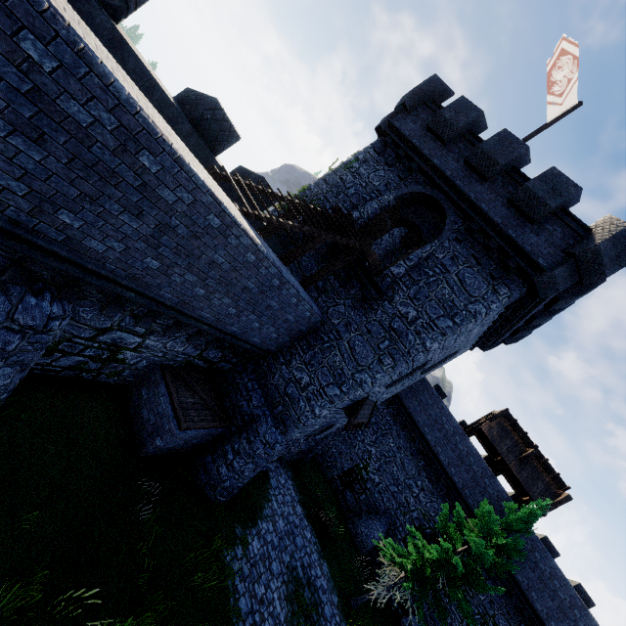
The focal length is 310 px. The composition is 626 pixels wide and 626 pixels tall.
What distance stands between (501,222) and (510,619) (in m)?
23.7

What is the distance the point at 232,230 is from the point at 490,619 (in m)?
27.3

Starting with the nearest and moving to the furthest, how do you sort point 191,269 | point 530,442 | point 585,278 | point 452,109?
point 191,269, point 585,278, point 452,109, point 530,442

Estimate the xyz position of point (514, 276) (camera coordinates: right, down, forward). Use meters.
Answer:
(7.43, -1.36, 11.57)

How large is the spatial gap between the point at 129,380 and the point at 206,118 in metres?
8.37

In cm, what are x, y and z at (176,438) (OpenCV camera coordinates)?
(-428, 394, 982)

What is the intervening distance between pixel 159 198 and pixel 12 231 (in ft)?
6.65

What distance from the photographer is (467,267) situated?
1216 cm

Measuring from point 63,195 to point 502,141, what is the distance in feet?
47.2

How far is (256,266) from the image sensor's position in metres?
7.86

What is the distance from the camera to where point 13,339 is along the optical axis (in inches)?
221

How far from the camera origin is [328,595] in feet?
46.6

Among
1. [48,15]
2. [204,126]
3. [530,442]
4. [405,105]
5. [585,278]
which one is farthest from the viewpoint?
[530,442]

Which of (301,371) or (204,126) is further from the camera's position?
(301,371)

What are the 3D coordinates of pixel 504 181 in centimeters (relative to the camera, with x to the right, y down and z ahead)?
(751, -517, 1229)

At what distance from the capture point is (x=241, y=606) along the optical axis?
9430 mm

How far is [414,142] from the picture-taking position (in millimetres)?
13969

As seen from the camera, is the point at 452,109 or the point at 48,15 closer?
the point at 48,15

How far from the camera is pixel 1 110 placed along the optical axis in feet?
11.3

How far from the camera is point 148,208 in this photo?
520cm

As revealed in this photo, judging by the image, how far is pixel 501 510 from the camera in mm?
20328

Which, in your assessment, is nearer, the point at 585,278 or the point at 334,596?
the point at 585,278

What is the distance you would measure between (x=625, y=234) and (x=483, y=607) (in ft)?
75.3
